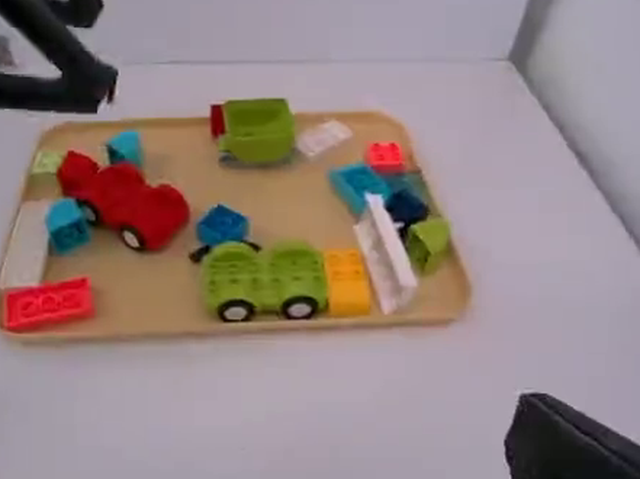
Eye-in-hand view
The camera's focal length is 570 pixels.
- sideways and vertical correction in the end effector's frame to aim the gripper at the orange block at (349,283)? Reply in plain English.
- To line the gripper up with the orange block at (349,283) in its own frame, it should move 84 millimeters right and 164 millimeters down.
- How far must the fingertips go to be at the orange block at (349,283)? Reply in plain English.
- Measured from the fingertips, the orange block at (349,283) is 358 millimeters away.
